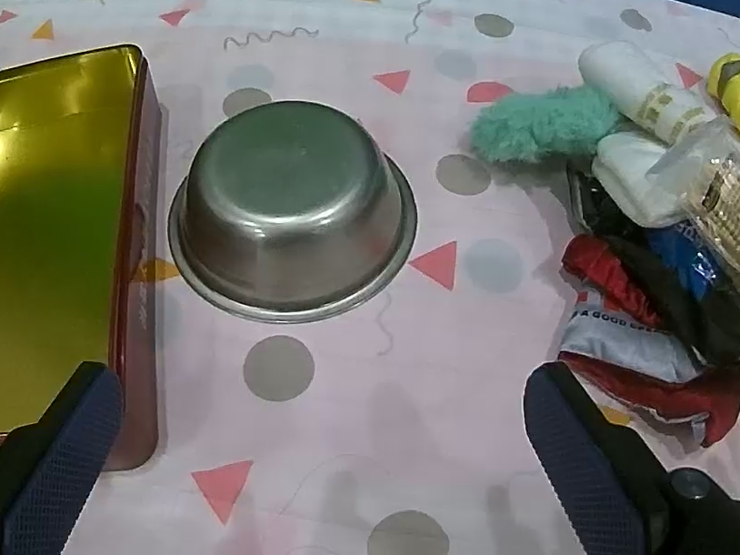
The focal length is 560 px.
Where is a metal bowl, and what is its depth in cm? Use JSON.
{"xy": [293, 218], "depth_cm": 24.3}
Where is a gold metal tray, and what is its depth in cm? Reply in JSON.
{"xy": [0, 243], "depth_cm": 28.4}
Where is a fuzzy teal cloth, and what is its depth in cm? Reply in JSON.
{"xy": [565, 120], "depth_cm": 27.1}
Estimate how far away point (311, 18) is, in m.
0.409
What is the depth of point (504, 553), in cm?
18.4
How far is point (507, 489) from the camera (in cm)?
20.1
